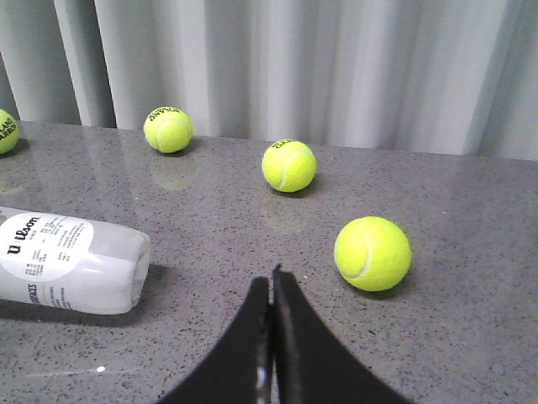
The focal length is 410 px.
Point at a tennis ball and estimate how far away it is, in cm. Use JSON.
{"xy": [372, 248], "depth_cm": 35.2}
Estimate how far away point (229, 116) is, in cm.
67.9
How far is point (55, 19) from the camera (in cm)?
65.6
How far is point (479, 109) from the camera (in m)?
0.606
